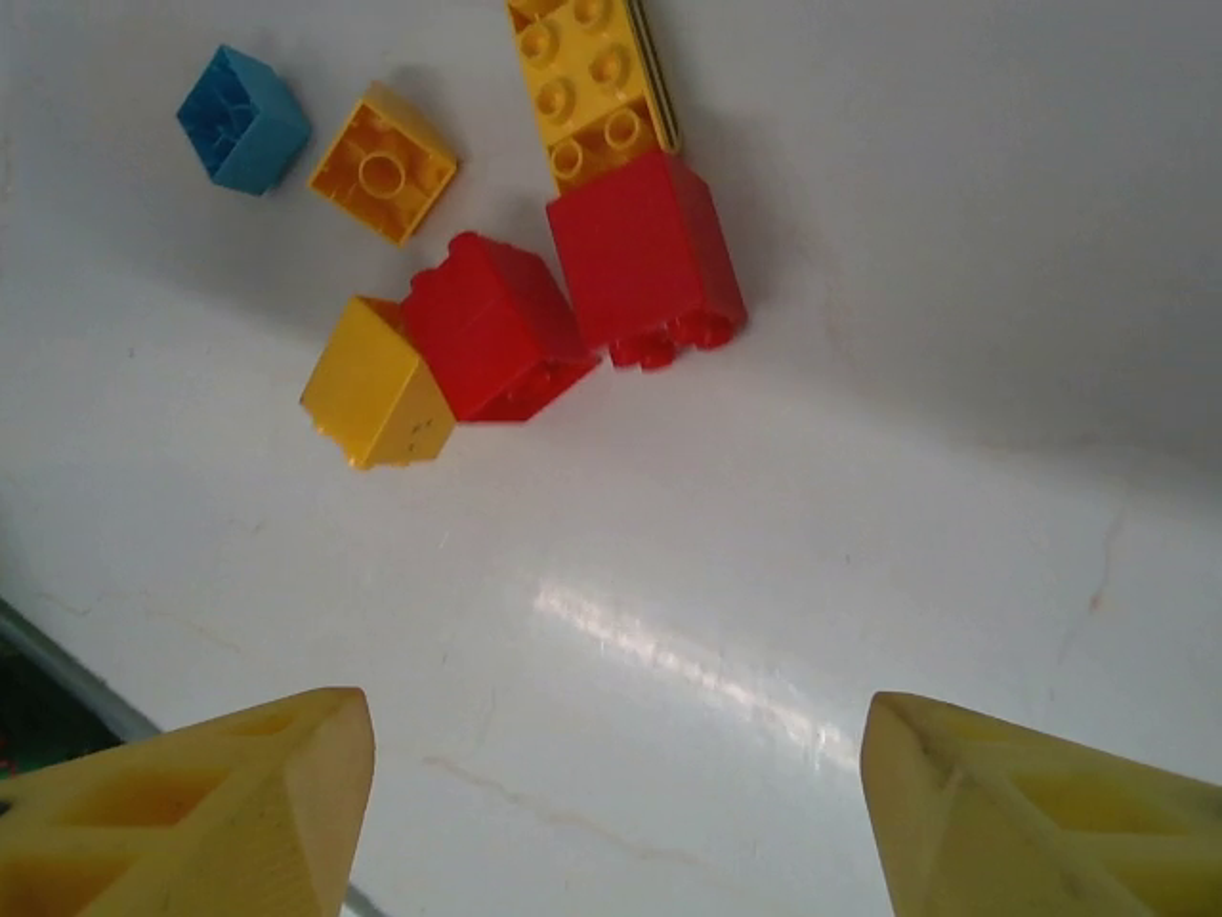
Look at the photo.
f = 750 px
1. If the hand sits mid-frame, which side of it, right or left, has more room to spare because of the blue lego at (243, 123)?
right
2. Rotating the picture 90 degrees counterclockwise, which would sit farther left, the blue lego at (243, 123) or the red lego at (655, 291)?
the blue lego
3. Is the yellow lego at (388, 167) closer to the image's right edge than to its left edge?
no
4. Would a gripper moving from the yellow lego at (388, 167) to the red lego at (655, 291) need to go rightward in the frame?
yes
5. If this photo were printed on clear film and viewed from the back, would the blue lego at (243, 123) be on the right or left of the red lego at (655, 291)?
right
6. If objects were handed over in order from the top of the image to the bottom, which of the red lego at (655, 291) or the blue lego at (243, 123) would be handed over last?
the red lego
